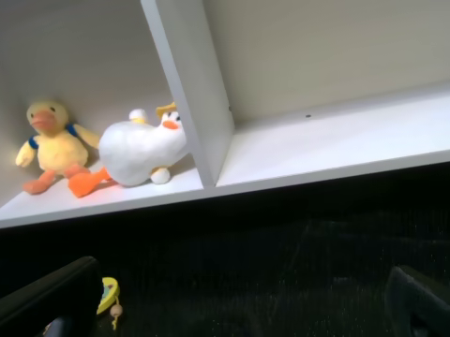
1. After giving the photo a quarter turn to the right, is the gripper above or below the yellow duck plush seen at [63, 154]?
Below
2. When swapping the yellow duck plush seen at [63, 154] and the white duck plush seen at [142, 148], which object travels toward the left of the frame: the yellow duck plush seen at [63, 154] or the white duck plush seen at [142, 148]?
The white duck plush
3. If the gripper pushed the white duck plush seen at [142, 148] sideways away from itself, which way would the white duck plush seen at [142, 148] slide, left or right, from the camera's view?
Left
